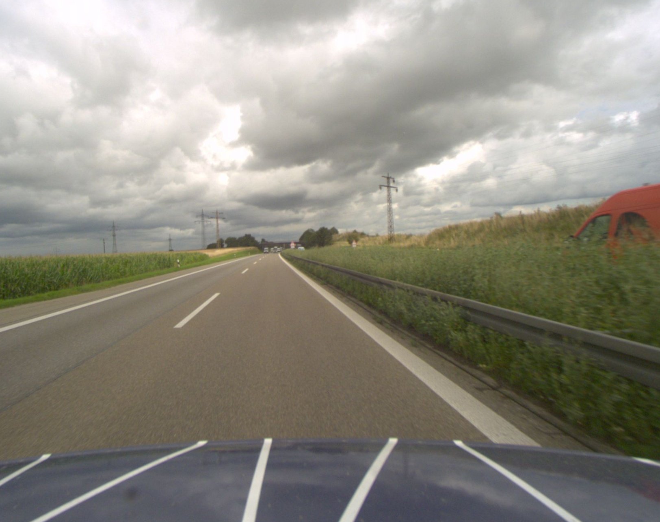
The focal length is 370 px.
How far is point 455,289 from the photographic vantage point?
5.97m

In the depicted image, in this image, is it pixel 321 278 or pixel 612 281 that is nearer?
pixel 612 281

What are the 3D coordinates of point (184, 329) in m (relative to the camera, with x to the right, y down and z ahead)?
(-3.16, 1.49, 7.62)

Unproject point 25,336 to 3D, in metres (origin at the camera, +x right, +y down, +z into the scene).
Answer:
(-6.46, 1.62, 6.92)

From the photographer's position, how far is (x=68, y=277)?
800 inches

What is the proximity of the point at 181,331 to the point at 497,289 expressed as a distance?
585 centimetres

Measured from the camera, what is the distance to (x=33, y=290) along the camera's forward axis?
17.3 metres

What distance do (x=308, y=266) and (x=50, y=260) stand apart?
55.2 ft

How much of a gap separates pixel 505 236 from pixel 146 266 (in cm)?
3751

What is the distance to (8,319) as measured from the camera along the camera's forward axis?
8.92m

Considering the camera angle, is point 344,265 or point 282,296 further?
point 344,265

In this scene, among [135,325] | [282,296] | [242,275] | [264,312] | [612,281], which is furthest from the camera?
[242,275]

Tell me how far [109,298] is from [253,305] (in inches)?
242

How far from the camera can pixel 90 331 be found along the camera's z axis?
7.42 m

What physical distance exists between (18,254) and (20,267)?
451 cm

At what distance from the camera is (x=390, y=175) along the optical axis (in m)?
81.5

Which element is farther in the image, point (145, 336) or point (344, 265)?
point (344, 265)

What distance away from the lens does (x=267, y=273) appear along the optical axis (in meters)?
24.4

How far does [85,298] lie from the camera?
13.4 meters

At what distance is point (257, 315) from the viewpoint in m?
9.25

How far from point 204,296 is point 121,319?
453 cm

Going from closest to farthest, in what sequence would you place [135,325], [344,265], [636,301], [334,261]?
[636,301]
[135,325]
[344,265]
[334,261]

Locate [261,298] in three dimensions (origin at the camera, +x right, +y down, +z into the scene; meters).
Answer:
(-2.38, 1.27, 12.35)
